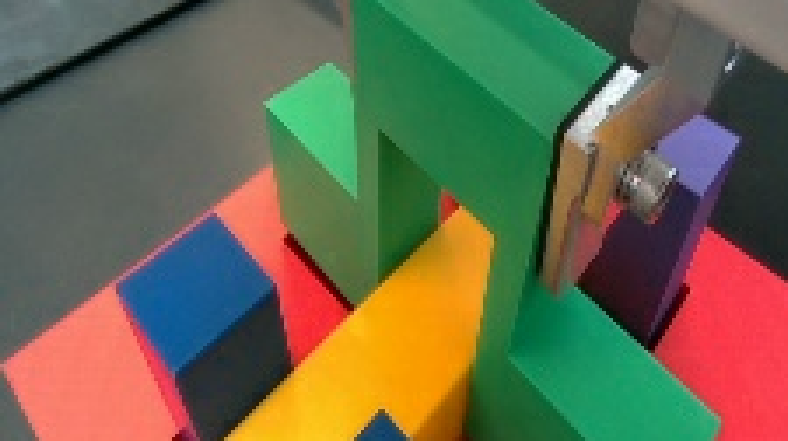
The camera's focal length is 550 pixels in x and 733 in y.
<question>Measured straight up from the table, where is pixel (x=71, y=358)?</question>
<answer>Approx. 54 mm</answer>
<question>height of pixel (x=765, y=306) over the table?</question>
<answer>Approx. 54 mm</answer>
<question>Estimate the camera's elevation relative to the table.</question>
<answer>Approx. 217 mm</answer>
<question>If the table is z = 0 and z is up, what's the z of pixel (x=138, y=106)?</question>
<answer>Approx. 0 mm</answer>
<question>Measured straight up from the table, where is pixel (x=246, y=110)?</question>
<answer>Approx. 0 mm</answer>
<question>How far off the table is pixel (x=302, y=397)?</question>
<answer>Approx. 82 mm</answer>
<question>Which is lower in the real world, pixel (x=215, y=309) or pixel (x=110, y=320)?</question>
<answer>Pixel (x=110, y=320)</answer>
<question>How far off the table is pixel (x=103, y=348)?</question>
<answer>Approx. 54 mm</answer>
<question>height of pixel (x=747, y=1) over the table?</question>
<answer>Approx. 186 mm</answer>
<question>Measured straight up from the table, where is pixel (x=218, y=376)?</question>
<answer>Approx. 98 mm</answer>
